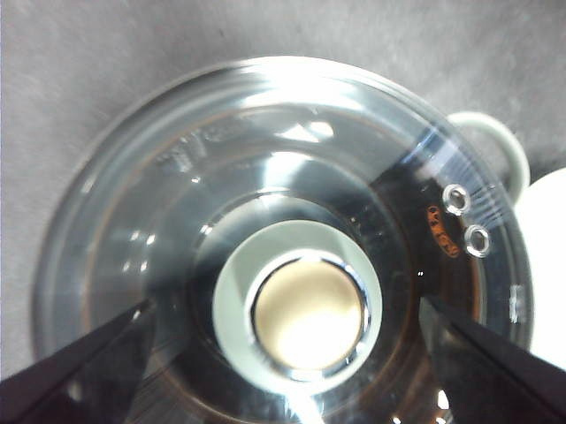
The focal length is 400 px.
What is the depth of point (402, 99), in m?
0.213
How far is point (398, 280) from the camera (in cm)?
30.0
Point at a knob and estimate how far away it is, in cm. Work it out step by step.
Pixel: (299, 306)
Opposite edges: (262, 346), (355, 284)
Size in pixels = sqrt((355 - 262)**2 + (346 - 284)**2) = 112 px
Real size ~ 4.0 cm
Depth = focal length * real size / size in pixels = 400 * 4.0 / 112 = 14.3 cm
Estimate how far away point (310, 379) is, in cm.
14.2
